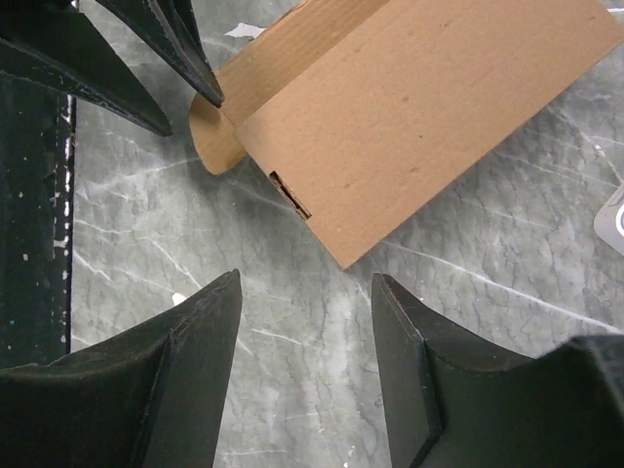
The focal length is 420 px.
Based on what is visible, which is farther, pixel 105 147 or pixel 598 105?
pixel 105 147

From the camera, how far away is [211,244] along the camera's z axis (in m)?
0.266

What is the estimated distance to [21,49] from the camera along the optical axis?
0.168 m

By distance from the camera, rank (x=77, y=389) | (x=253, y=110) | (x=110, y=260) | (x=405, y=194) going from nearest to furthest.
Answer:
(x=77, y=389), (x=405, y=194), (x=253, y=110), (x=110, y=260)

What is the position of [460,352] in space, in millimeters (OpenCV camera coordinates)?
(27, 22, 76)

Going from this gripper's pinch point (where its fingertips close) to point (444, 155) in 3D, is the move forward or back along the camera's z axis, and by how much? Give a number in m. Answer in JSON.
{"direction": "forward", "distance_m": 0.055}

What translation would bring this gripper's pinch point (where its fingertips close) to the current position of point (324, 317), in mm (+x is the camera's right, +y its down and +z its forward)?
(9, 32, 106)

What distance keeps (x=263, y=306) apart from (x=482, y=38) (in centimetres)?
18.9

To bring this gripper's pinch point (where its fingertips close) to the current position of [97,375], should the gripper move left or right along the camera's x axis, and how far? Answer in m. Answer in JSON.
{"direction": "left", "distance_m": 0.029}

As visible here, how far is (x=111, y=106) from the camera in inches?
8.17

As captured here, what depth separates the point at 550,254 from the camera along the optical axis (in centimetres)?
24.4

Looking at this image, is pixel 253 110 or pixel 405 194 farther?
pixel 253 110

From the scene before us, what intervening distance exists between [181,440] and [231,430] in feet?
0.613

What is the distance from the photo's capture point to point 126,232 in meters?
0.272

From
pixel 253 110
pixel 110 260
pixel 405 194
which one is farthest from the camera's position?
pixel 110 260

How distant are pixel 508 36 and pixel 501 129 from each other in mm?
47

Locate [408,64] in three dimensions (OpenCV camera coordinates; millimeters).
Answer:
(48, -84, 208)

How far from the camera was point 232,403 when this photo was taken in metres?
0.258

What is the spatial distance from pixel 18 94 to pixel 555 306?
1.206ft

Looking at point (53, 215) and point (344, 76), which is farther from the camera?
point (53, 215)

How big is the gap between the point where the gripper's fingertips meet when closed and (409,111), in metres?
0.109

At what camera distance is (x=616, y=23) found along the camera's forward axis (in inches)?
7.83

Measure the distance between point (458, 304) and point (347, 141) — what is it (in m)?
0.118

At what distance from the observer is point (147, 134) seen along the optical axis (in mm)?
275

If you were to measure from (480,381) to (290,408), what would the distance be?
22.7cm

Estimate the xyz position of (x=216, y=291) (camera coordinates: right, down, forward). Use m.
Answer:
(-0.028, 0.017, 0.127)

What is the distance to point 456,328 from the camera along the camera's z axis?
9.2 centimetres
